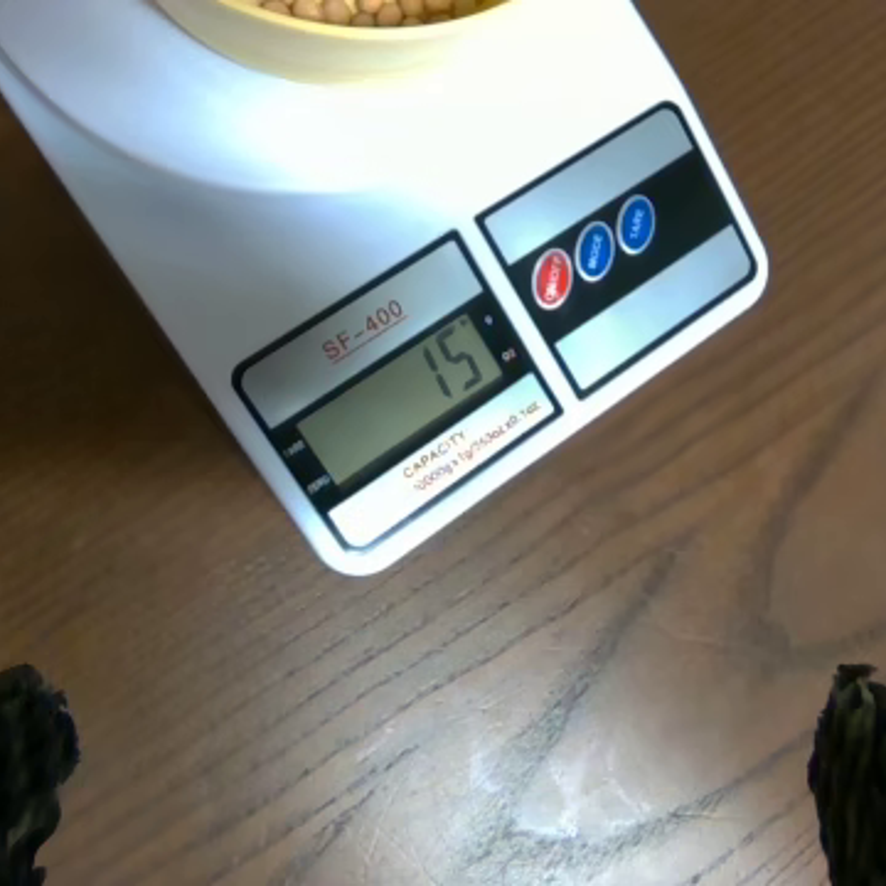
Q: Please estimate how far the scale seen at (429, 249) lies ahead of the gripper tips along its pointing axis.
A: 131 millimetres
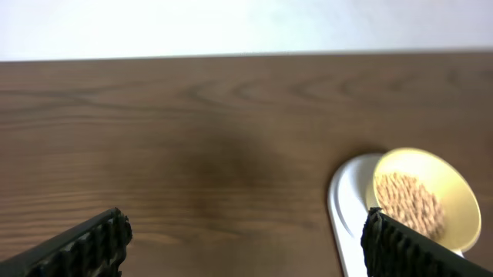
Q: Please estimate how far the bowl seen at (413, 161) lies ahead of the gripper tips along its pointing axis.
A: 200 millimetres
